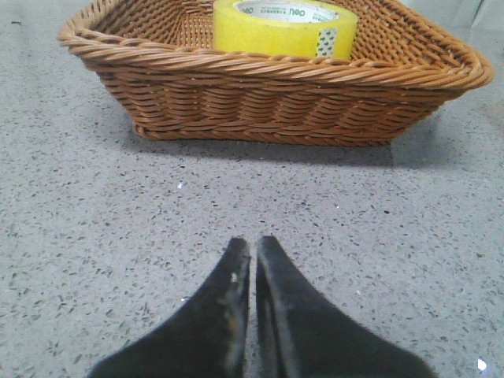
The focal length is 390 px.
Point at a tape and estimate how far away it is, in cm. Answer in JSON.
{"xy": [305, 27], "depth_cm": 25.5}
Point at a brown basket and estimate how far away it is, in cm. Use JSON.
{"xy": [181, 88], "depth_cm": 20.9}
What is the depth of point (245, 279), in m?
0.086
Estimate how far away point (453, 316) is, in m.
0.160
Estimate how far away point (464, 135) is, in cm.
29.6
